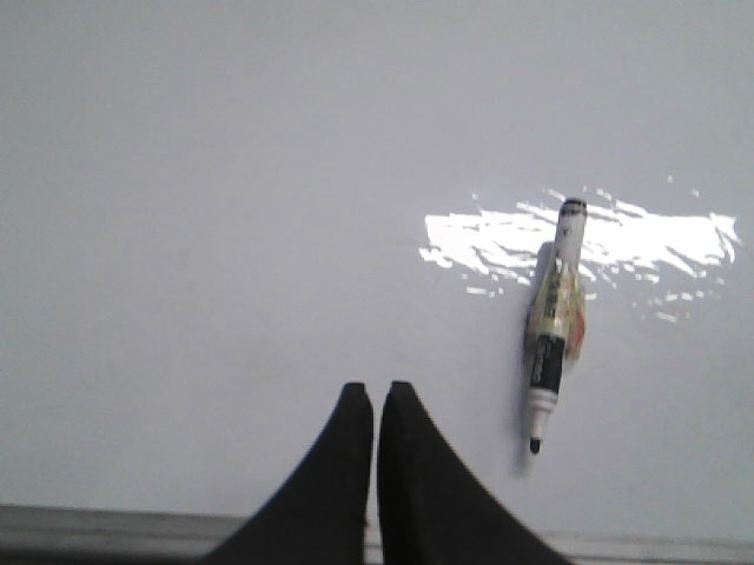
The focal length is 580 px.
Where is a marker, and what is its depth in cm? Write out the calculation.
Location: (556, 320)
Edge pixels: (529, 325), (583, 326)
Span in pixels = sqrt((583 - 529)^2 + (326 - 325)^2) = 54 px
True span ≈ 2.9 cm
Depth = focal length * true span / span in pixels = 580 * 2.9 / 54 = 31.1 cm
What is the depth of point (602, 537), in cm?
28.0
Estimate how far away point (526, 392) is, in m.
0.309
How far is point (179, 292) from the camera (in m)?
0.331
